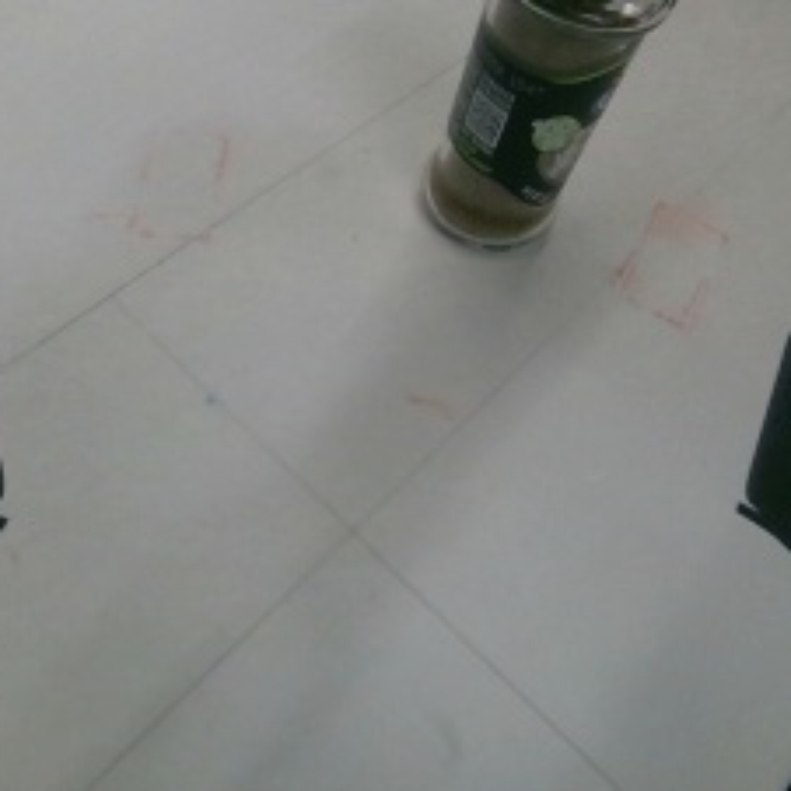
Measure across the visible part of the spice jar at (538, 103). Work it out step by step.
True size: about 3.5 cm
Opposite edges: (468, 64), (590, 133)
Apparent size = sqrt((590 - 468)^2 + (133 - 64)^2) = 140 px
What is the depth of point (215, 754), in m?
0.153
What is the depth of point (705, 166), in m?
0.251
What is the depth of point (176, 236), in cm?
21.5
